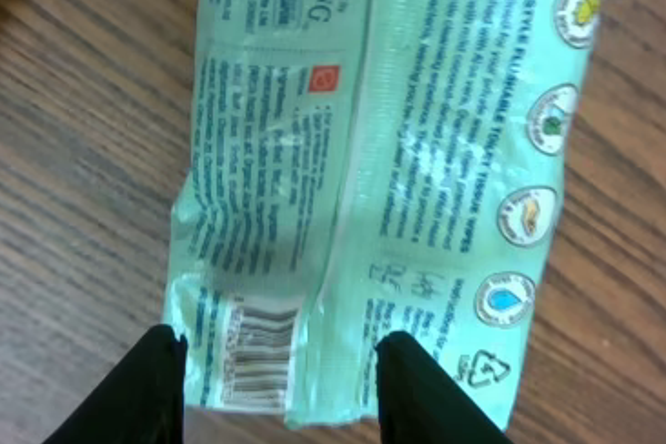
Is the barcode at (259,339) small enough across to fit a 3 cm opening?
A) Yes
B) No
A) Yes
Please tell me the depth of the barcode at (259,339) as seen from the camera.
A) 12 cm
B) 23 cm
A) 12 cm
